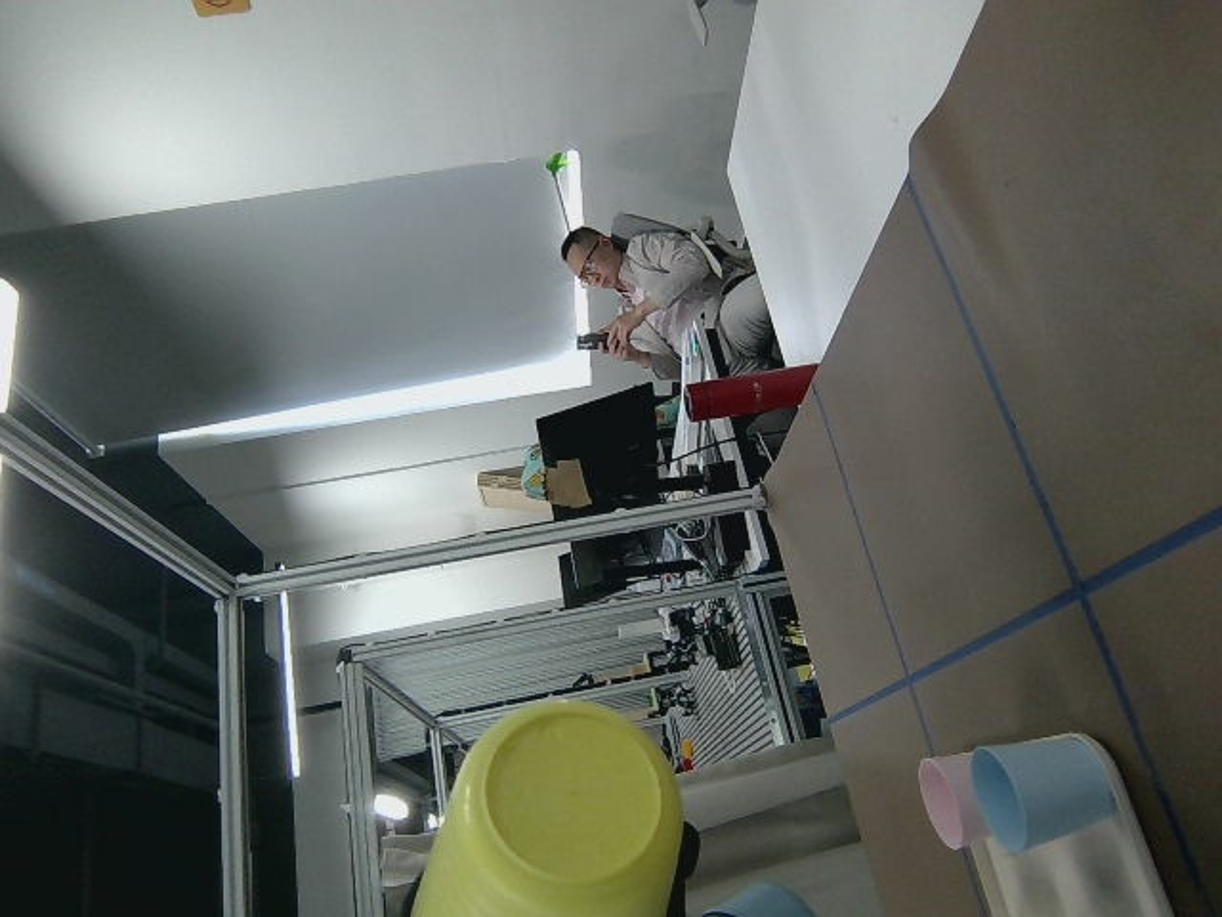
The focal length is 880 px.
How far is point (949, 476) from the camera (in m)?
0.835
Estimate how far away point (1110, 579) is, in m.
0.620
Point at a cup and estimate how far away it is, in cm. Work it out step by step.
Pixel: (1041, 788)
Edges: (982, 806), (1102, 763)
Apparent size = sqrt((1102 - 982)^2 + (806 - 763)^2) = 127 px
Actual size: about 9.9 cm
Distance = focal length * actual size / apparent size = 880 * 9.9 / 127 = 68.6 cm
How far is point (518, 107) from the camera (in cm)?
314.3
